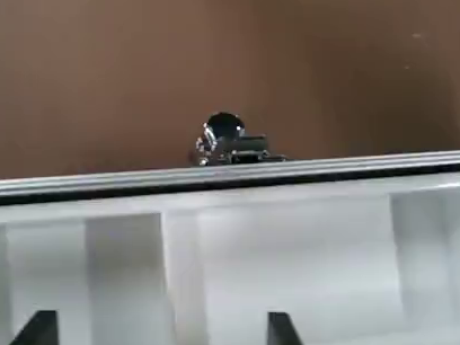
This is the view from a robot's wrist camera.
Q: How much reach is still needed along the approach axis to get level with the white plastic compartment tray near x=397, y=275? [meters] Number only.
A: 0.047
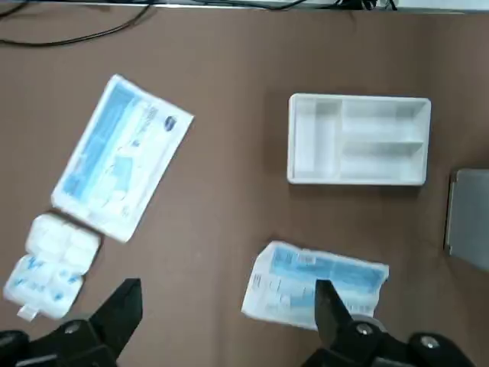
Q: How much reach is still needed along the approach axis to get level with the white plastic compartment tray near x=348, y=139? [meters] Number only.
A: 0.379
